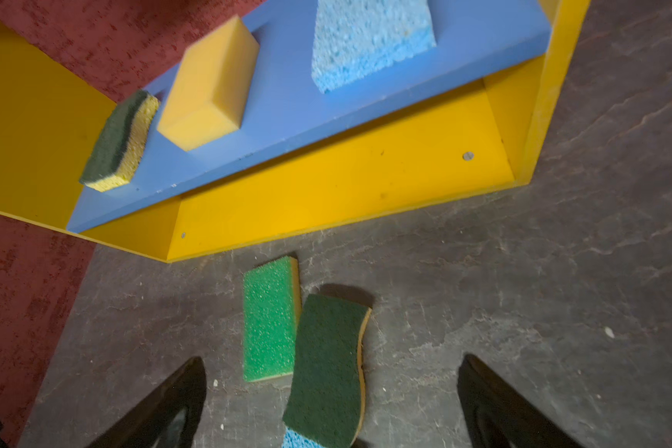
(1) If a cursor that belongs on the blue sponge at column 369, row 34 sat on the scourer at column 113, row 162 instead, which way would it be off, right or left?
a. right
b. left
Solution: b
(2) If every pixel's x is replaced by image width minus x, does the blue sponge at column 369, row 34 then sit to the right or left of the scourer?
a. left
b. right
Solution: a
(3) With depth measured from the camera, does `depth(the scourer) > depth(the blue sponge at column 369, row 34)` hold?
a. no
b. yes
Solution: b
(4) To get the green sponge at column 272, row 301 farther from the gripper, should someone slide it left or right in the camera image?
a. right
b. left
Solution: b
